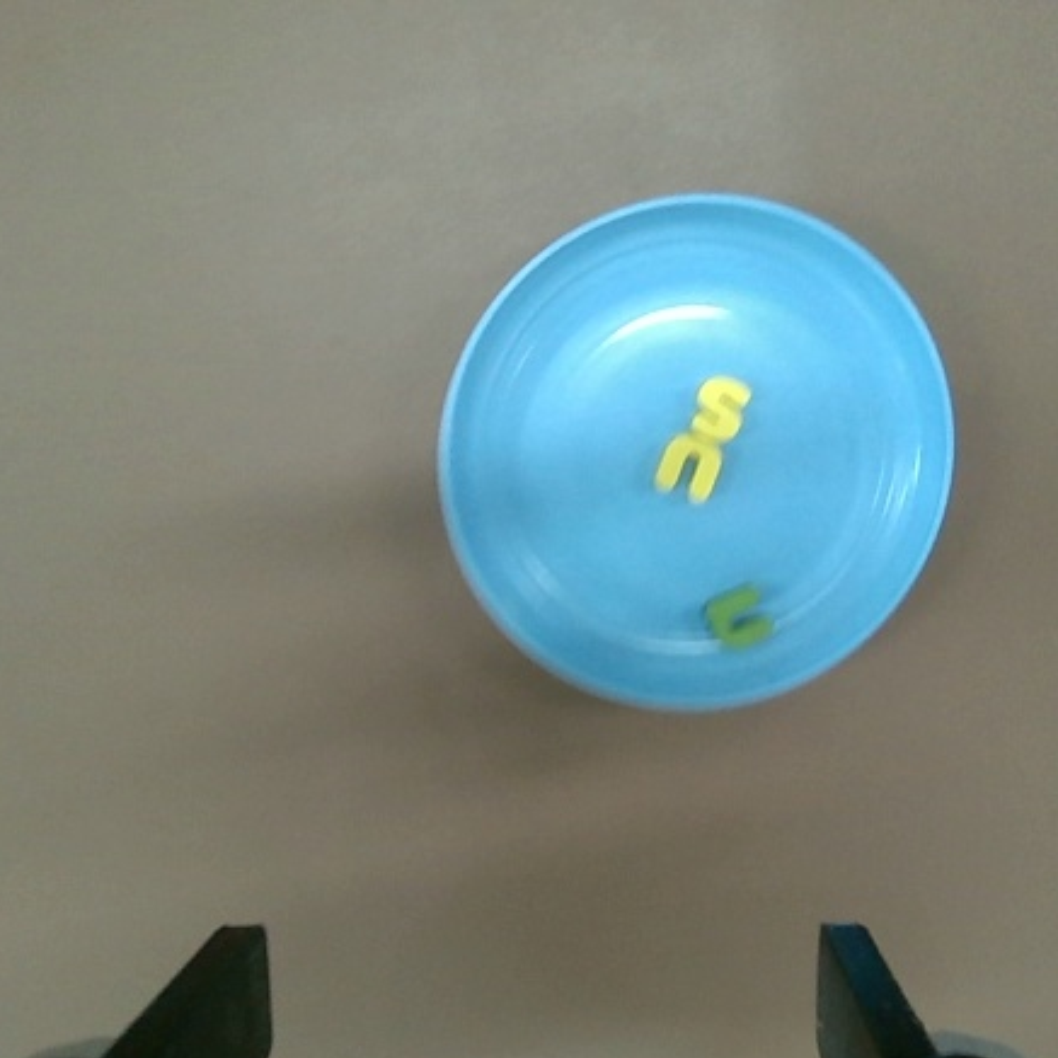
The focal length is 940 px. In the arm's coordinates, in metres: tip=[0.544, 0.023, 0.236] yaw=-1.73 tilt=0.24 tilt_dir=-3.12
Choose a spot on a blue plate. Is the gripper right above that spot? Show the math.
Blue plate: pixel (550, 412)
Spot straight below the gripper: (553, 568)
Gap right in the picture ≈ 0.001 m
Gap up in the picture ≈ 0.062 m
Picture right, in the arm's axes = (cos(yaw), sin(yaw)) = (cos(-1.73), sin(-1.73)) = (-0.159, -0.987)
Picture up, in the arm's axes = (-sin(yaw), cos(yaw)) = (0.987, -0.159)
Move = gap right × picture right + gap up × picture up = 0.001 × (-0.159, -0.987) + 0.062 × (0.987, -0.159) = (0.061, -0.011) m
Target = tip + move = (0.544, 0.023) + (0.061, -0.011) = (0.605, 0.012) m
Distance to move = √(0.061² + (-0.011)²) = 0.062 m
Lined up (within 0.02 m)? 0.062 ≥ 0.02, so no
